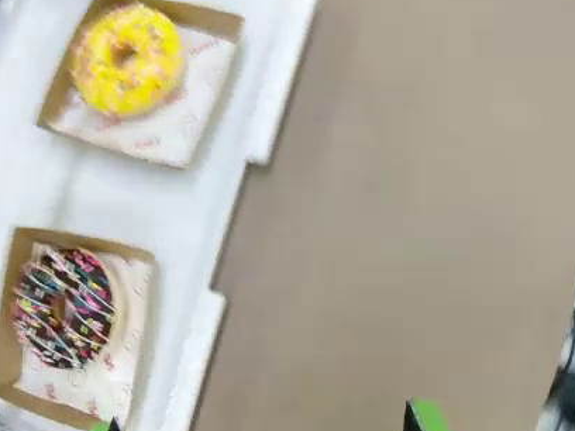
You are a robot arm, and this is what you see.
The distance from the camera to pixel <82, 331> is 33.7 cm.
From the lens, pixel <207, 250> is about 36.2 cm away.
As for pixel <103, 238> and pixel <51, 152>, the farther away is pixel <51, 152>.
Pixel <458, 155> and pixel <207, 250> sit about 19.8 cm from each other.
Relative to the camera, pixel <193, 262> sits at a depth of 36.9 cm.
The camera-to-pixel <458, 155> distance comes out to 36.7 cm.
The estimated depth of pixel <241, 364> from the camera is 36.4 cm.
